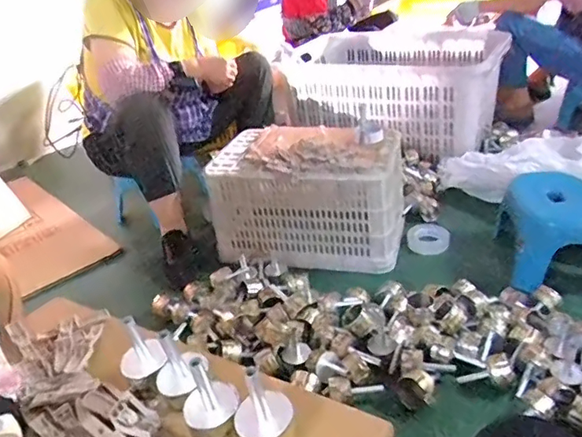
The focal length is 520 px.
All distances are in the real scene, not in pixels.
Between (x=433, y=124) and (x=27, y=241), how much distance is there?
5.001ft

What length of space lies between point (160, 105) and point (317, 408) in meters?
1.03

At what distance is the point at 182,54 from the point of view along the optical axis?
65.36 inches

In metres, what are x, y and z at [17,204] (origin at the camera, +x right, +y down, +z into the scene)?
(-1.079, -0.058, 2.085)

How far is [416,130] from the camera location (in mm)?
2002

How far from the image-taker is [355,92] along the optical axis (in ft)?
6.62

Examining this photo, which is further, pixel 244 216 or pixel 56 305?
pixel 244 216

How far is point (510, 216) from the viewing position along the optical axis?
140.6 centimetres

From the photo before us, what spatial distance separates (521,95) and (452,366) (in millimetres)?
1932

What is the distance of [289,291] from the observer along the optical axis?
132.6 cm

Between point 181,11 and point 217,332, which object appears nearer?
point 217,332

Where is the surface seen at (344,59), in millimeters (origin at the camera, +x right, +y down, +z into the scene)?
(293, -862, 2754)

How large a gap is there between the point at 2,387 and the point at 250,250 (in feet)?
3.44

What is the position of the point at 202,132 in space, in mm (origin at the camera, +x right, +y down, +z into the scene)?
(-311, -303, 1822)

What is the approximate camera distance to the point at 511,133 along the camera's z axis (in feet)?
7.24

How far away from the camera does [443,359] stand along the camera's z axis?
3.554 ft

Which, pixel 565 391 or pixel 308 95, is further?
pixel 308 95

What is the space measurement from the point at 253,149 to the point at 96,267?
0.69 meters

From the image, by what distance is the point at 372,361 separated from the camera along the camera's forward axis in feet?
3.68

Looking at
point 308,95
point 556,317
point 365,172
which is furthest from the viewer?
point 308,95

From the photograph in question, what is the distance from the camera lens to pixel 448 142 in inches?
78.01

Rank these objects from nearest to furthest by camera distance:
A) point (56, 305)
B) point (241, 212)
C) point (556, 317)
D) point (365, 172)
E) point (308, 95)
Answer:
point (56, 305)
point (556, 317)
point (365, 172)
point (241, 212)
point (308, 95)

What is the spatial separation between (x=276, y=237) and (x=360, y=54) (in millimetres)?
1499
